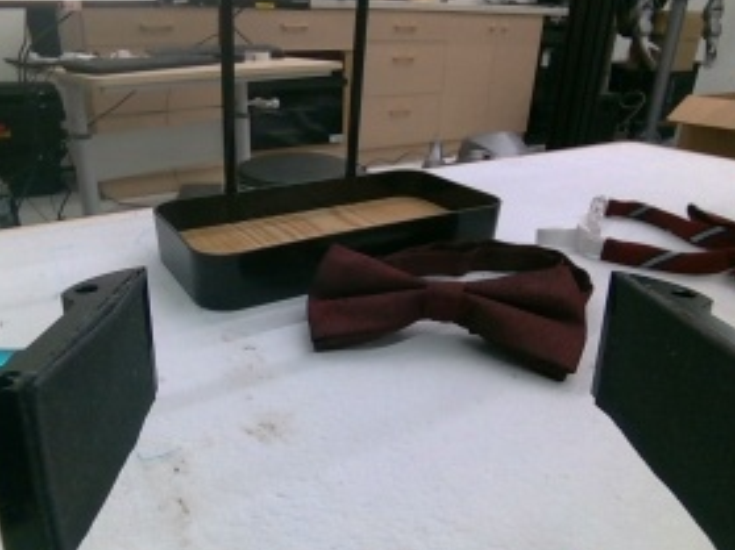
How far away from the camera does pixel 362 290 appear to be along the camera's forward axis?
26.6 cm

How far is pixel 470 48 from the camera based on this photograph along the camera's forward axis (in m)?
3.192

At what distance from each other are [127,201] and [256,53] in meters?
1.027

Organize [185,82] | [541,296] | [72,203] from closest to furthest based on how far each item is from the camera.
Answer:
[541,296]
[185,82]
[72,203]

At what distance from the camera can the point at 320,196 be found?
397 millimetres

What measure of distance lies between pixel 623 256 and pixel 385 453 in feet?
0.768

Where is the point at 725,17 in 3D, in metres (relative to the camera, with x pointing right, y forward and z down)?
(2.094, 3.518, -1.517)

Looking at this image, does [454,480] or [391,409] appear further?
[391,409]

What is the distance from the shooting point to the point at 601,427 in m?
0.215

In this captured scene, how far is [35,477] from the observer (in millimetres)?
64

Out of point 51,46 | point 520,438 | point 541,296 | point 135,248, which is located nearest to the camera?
point 520,438

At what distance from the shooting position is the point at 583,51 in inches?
64.99

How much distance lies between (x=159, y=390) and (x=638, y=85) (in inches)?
147.35

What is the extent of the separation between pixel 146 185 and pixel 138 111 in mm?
316

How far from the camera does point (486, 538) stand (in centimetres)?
16.7

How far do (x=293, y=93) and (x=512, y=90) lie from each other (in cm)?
137.8

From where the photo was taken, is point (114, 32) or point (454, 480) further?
point (114, 32)

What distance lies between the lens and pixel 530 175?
554mm

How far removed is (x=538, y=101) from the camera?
358.0 cm

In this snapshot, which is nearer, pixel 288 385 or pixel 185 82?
pixel 288 385

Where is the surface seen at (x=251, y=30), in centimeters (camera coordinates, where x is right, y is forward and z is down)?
(-49.8, 240.8, -104.9)

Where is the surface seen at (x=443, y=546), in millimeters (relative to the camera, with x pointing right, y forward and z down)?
(21, 164, 77)

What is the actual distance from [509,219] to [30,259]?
0.326 meters
